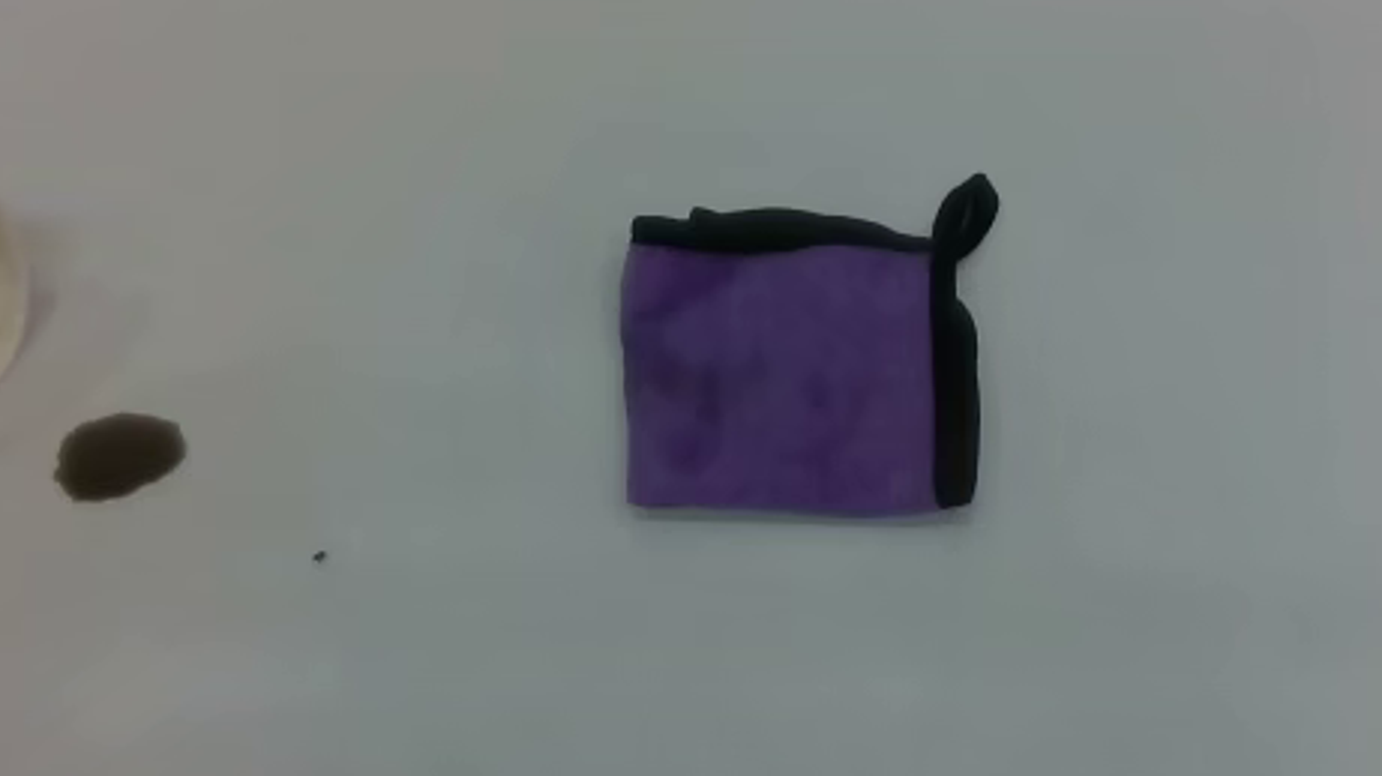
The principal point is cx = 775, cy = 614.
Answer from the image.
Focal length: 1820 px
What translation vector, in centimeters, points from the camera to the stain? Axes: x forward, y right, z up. (60.4, -21.5, 5.2)
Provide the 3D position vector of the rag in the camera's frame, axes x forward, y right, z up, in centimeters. (60.3, 0.6, 8.0)
